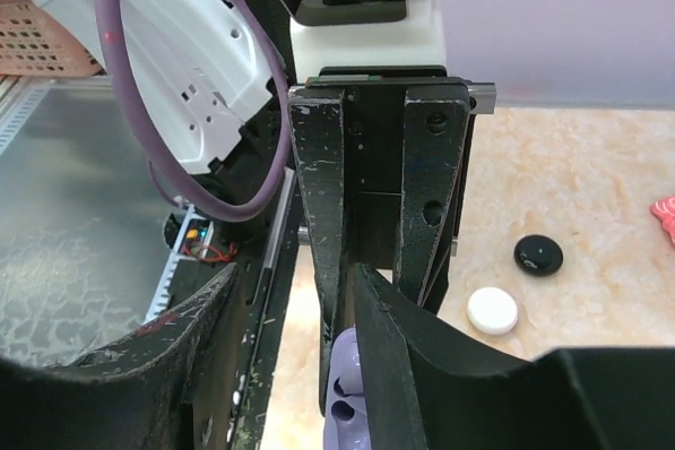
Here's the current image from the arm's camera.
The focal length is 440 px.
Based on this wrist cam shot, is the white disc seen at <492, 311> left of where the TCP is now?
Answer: no
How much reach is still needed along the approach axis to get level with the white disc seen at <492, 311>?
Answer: Looks like 12.7 cm.
